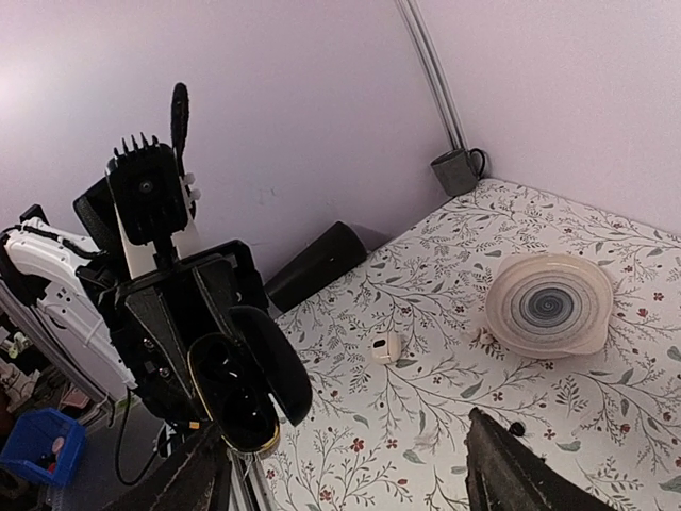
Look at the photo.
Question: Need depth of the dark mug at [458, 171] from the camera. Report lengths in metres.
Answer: around 0.769 metres

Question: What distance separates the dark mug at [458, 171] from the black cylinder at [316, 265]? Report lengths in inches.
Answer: around 14.8 inches

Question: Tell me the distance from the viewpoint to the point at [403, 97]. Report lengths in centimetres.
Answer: around 74.3 centimetres

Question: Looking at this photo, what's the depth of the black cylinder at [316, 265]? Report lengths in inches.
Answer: around 28.0 inches

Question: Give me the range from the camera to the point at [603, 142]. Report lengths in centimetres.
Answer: around 47.2 centimetres

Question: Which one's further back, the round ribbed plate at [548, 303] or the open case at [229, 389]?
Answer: the round ribbed plate

